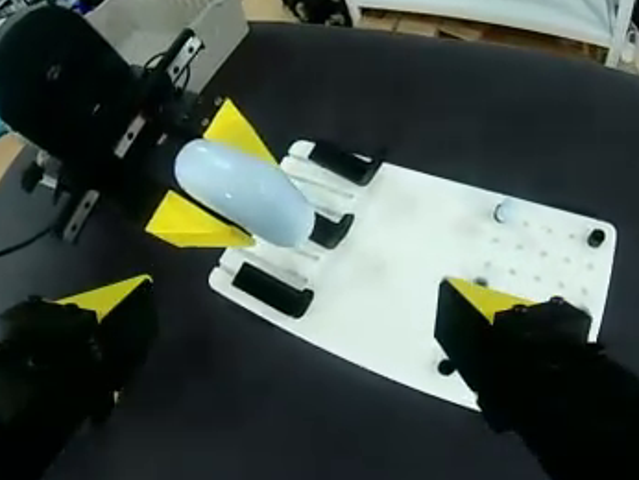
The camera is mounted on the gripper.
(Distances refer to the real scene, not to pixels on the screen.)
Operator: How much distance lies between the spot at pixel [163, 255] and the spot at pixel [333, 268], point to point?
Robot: Roughly 163 mm.
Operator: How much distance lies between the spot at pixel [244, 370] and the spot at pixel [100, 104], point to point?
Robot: Roughly 211 mm.
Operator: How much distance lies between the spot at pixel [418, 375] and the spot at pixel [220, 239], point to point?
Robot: Roughly 171 mm.
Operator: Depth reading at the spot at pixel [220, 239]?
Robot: Roughly 153 mm.
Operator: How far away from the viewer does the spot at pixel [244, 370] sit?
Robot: Roughly 286 mm.
